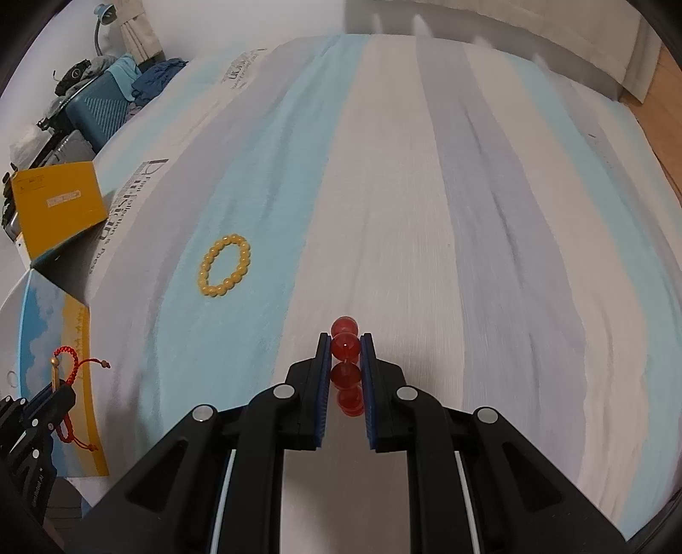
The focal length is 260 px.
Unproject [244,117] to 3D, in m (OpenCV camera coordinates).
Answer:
(-0.197, -0.303, 0.403)

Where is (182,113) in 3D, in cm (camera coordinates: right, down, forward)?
(-42.8, -42.4, 47.6)

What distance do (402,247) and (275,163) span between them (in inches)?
8.18

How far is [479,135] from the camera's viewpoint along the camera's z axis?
33.7cm

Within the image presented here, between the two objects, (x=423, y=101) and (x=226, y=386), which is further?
(x=423, y=101)

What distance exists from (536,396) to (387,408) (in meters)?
0.188

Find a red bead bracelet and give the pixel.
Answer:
[344,345]

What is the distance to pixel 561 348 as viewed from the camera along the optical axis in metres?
0.181

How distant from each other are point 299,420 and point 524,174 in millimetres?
397

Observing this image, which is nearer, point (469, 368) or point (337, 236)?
point (469, 368)

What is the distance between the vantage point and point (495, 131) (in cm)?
34.5

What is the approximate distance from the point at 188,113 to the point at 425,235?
63.4 cm

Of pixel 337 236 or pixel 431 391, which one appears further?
pixel 337 236

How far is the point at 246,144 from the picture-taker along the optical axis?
1.157ft

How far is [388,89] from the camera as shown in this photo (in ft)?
1.378

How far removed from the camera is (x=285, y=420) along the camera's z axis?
0.067 m

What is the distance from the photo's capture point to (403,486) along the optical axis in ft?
0.479

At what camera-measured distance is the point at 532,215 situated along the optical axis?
0.257 meters
